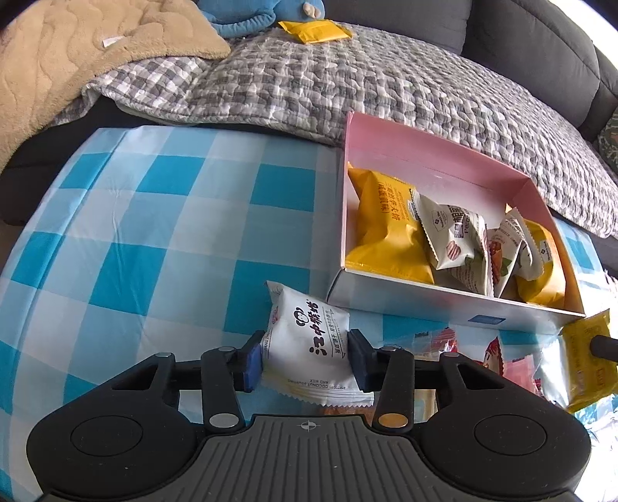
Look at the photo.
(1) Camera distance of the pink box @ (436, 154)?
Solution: It's roughly 289 millimeters from the lens.
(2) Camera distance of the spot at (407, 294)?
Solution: It's roughly 174 millimeters from the lens.
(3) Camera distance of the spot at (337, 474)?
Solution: It's roughly 45 millimeters from the lens.
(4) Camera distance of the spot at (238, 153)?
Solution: It's roughly 273 millimeters from the lens.
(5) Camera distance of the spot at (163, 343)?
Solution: It's roughly 170 millimeters from the lens.
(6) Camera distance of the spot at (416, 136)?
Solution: It's roughly 275 millimeters from the lens.
